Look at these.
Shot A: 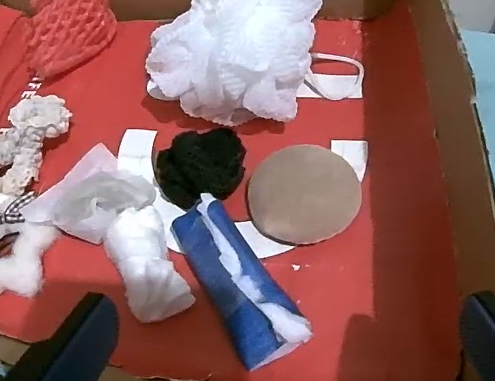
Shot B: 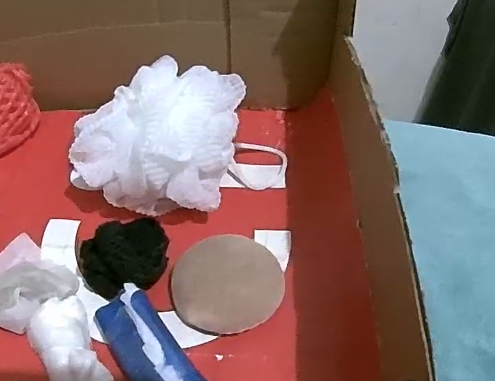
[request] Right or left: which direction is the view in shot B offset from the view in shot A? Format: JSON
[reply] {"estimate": "right"}
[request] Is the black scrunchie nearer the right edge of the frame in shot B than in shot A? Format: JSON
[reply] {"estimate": "no"}
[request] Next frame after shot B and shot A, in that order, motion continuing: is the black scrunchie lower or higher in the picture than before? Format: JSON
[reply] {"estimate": "higher"}
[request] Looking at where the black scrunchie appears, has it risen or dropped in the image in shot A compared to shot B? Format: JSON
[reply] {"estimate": "risen"}
